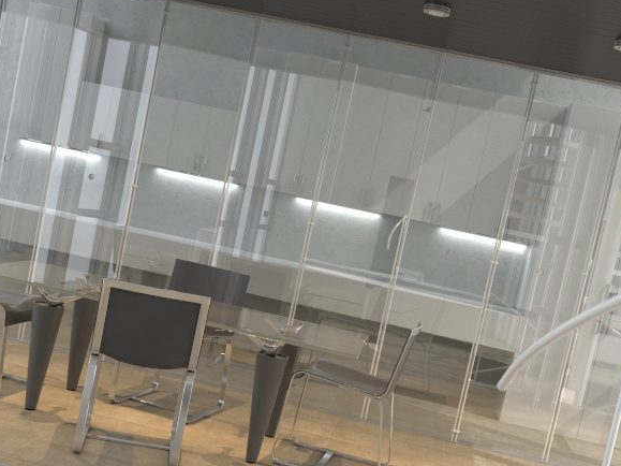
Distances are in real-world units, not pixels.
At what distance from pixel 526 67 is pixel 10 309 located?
3.78 meters

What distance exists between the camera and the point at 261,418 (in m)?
5.21

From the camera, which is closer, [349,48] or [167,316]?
[167,316]

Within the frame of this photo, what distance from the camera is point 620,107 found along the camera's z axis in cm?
662

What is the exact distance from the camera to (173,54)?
696 centimetres

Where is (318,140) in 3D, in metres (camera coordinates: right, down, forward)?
(0.05, -0.66, 6.84)

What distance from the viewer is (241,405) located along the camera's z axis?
6.57 m

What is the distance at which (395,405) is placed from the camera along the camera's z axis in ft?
22.4

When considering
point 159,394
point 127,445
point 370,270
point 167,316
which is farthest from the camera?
point 370,270

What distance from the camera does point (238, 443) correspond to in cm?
558

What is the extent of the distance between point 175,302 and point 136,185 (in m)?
2.42

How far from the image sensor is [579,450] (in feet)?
21.9

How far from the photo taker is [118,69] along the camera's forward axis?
23.1 feet

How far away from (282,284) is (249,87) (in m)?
1.43

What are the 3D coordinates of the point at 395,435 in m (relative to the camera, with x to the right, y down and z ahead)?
(0.60, 1.42, 6.60)

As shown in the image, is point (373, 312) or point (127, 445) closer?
point (127, 445)

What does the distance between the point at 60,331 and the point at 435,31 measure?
3489 millimetres

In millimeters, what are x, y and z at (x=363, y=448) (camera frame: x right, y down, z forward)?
(340, 1390, 6072)

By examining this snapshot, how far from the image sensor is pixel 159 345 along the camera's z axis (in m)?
4.80

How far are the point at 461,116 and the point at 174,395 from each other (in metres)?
2.79

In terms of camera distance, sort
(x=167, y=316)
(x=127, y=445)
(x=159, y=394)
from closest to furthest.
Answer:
1. (x=167, y=316)
2. (x=127, y=445)
3. (x=159, y=394)

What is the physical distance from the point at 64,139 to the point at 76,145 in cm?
11
